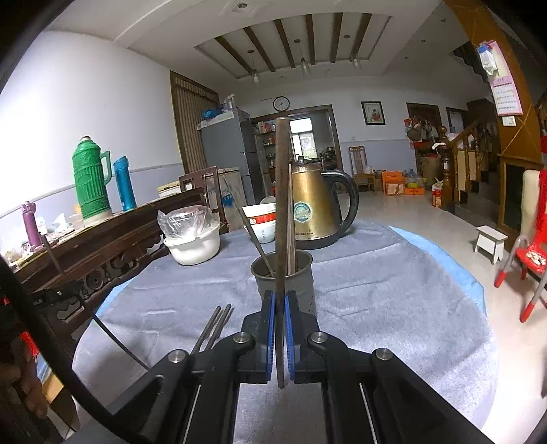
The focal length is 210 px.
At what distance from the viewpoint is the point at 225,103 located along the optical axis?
2603mm

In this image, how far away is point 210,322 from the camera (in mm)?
316

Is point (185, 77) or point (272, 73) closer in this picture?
point (185, 77)

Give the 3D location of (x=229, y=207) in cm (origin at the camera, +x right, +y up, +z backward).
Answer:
(-51.7, 36.5, -222.9)

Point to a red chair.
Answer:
[530, 260]

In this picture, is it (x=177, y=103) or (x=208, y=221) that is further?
(x=177, y=103)

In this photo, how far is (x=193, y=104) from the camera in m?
2.571

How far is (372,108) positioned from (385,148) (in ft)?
3.150

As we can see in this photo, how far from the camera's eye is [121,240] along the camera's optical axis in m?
0.547

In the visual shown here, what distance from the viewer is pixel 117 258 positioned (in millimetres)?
524

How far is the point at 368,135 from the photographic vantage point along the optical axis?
3866 mm

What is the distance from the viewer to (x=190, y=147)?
8.390 ft

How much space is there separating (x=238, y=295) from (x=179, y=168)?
2.461 m

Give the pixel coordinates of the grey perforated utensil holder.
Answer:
(301, 287)

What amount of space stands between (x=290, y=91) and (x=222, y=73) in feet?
5.459

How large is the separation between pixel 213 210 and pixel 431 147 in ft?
15.881

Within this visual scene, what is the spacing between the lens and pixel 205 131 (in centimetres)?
272.7

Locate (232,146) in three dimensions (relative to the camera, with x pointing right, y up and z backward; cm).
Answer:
(-62.6, 135.8, -274.3)

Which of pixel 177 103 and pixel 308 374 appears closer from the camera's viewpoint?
pixel 308 374
